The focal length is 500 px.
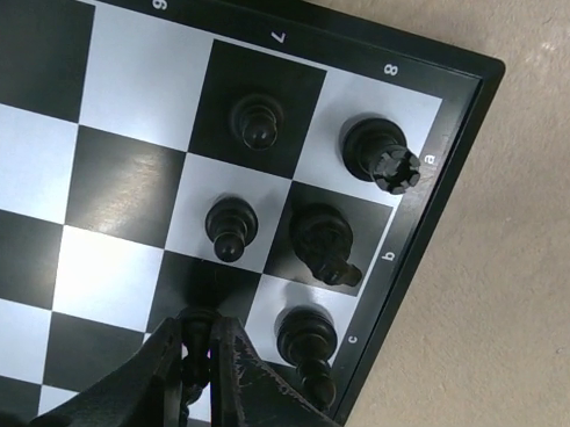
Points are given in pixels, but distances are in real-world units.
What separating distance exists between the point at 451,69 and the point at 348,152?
0.113 feet

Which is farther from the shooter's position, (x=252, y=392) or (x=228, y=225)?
(x=228, y=225)

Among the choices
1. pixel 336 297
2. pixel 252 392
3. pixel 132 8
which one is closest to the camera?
pixel 252 392

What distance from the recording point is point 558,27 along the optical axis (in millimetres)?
155

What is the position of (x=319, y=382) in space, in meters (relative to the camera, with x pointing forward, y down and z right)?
(0.151, 0.051, 0.010)

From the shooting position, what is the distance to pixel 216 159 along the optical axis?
0.14 meters

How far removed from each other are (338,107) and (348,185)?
0.02 m

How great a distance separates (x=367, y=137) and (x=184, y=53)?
0.05 meters

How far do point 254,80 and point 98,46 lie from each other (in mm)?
43

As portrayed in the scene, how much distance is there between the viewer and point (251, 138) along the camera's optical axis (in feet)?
0.40

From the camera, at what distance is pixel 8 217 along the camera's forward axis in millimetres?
144

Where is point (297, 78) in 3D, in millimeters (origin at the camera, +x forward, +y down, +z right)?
(138, -36, 3)

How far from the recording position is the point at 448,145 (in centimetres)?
14.8

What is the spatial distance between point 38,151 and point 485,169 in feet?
0.45

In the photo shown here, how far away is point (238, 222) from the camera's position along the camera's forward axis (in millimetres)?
142

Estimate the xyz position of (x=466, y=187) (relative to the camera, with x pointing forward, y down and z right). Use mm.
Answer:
(170, -8, 58)

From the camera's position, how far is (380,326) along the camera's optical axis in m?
0.17

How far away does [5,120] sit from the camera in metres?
0.13

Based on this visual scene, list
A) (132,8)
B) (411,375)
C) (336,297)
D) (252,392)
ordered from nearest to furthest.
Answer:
(252,392)
(132,8)
(336,297)
(411,375)

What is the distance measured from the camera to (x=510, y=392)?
201 mm

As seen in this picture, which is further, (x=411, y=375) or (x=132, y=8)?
(x=411, y=375)
